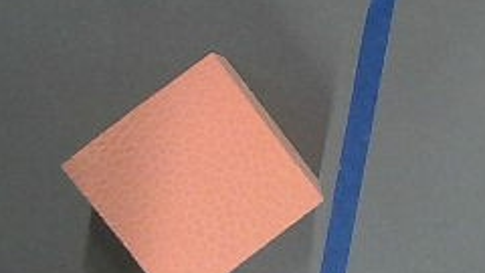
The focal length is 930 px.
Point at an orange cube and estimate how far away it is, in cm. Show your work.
Position in the image: (195, 178)
Edges: (119, 238), (272, 122)
Apparent span = √((272 - 119)² + (238 - 122)²) = 192 px
Real span ≈ 6.2 cm
Distance = focal length · real span / apparent span = 930 · 6.2 / 192 = 30.0 cm
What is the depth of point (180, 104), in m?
0.298
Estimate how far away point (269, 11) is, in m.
0.358
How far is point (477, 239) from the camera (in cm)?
37.2
